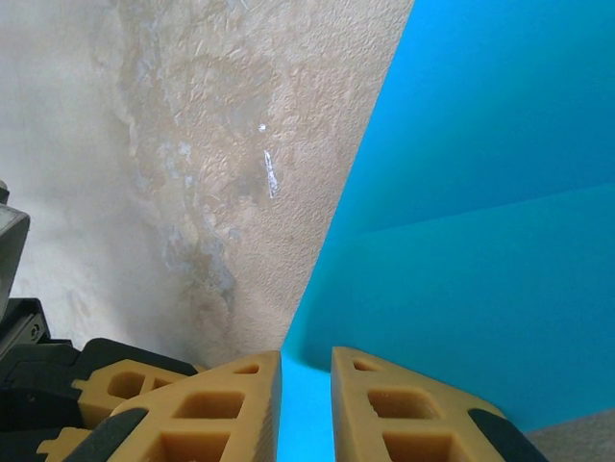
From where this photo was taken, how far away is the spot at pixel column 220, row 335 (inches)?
5.3 in
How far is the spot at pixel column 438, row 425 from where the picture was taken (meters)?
0.059 m
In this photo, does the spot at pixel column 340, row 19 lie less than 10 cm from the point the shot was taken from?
yes
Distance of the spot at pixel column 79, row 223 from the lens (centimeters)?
19.4 cm
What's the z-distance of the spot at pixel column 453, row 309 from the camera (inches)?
2.8 in
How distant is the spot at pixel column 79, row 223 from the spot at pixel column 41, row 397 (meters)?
0.105 m
